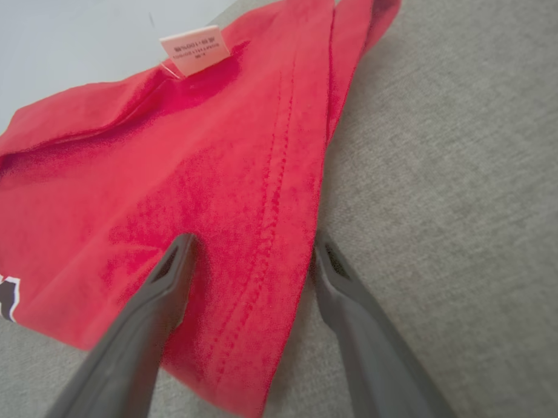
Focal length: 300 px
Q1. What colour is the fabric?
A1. Bright red

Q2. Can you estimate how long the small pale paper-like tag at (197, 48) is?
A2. 0.026 m.

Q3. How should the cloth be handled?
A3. Pinch a single edge gently and lift slowly so it doesn't bunch up.

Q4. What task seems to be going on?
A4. Gripping or folding a cloth garment

